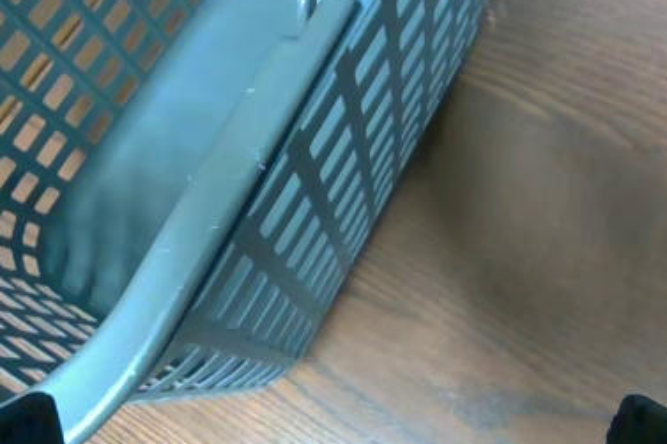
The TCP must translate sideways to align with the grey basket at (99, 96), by 7.0 in to the left.
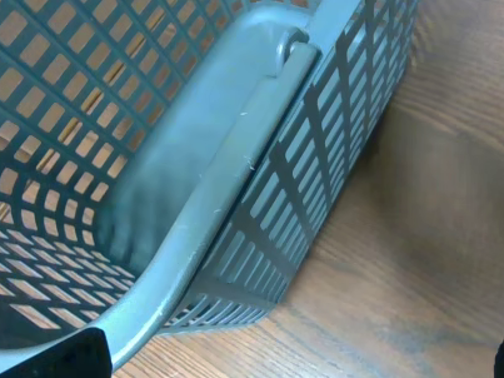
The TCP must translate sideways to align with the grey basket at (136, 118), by 7.0 in to the left.
